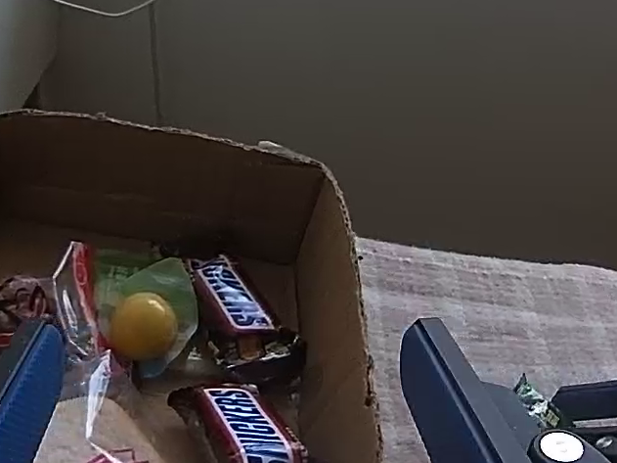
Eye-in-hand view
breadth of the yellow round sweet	2.7 cm
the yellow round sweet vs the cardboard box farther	the cardboard box
